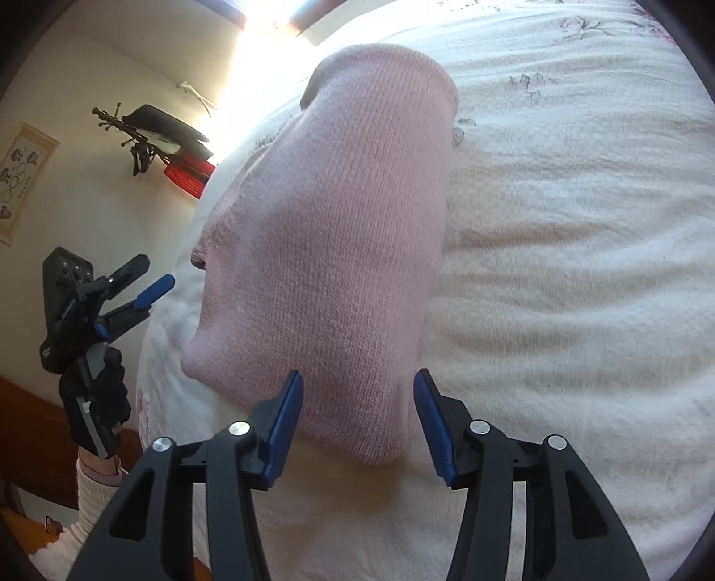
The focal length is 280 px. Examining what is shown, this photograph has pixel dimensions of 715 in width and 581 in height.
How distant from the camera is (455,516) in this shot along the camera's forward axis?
0.110 m

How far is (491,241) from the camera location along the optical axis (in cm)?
15.2

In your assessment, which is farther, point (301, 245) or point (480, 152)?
point (480, 152)

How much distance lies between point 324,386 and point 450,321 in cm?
8.1

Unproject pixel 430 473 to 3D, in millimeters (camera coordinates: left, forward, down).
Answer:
(-41, 130, 95)

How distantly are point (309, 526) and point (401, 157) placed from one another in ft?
0.838

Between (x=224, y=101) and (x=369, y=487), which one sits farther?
(x=224, y=101)

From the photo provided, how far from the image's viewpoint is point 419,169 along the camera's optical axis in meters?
0.144

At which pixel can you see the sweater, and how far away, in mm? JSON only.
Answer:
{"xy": [335, 250], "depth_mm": 136}

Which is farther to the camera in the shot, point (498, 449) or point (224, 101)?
point (224, 101)

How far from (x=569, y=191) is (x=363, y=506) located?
0.241 meters

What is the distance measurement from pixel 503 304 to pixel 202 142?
2019 mm

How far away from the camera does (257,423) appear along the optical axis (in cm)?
8.3

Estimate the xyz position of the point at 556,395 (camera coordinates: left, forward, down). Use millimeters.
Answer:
(-99, 104, 45)

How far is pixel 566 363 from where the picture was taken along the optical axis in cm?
10.6

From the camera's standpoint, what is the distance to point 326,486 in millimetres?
159

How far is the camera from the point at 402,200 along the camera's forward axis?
14.0cm

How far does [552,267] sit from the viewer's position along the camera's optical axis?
12.4 centimetres
